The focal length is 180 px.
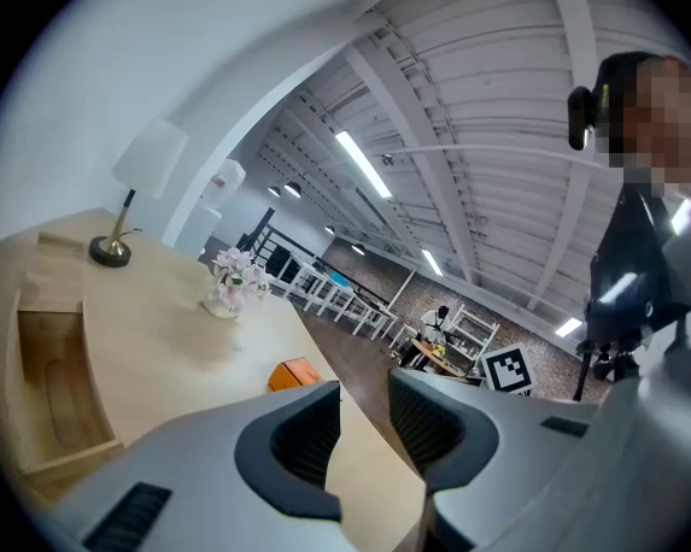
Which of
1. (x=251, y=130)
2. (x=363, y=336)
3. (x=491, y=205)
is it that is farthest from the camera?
(x=363, y=336)

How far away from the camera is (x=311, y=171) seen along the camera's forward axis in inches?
175.97

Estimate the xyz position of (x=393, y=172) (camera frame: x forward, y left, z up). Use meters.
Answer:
(2.951, -0.829, 1.857)

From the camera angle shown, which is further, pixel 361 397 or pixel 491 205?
pixel 491 205

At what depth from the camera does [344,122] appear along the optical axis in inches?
95.80

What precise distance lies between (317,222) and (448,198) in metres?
3.482

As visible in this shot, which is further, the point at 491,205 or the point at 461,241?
the point at 461,241

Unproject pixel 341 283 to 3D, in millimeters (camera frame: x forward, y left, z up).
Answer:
(3707, 76, -159)

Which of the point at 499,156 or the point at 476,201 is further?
the point at 476,201

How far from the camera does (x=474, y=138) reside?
54.80 inches

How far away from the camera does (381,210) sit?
4.075 m

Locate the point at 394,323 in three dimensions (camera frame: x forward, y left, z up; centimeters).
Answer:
(474.6, -134.4, -130.8)

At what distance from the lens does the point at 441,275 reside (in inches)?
175.06

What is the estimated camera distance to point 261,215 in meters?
4.787

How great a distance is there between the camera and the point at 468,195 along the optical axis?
7.314 feet

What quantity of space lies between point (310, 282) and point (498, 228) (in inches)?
145.35

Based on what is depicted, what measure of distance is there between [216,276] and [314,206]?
15.704ft

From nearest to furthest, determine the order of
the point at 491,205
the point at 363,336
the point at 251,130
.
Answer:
1. the point at 491,205
2. the point at 251,130
3. the point at 363,336

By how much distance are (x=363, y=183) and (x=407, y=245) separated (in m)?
2.029

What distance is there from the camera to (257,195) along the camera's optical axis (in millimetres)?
4555

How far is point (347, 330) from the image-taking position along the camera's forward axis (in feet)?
12.580

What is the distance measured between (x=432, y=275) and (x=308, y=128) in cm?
448.9

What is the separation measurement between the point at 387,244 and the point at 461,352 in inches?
136.78
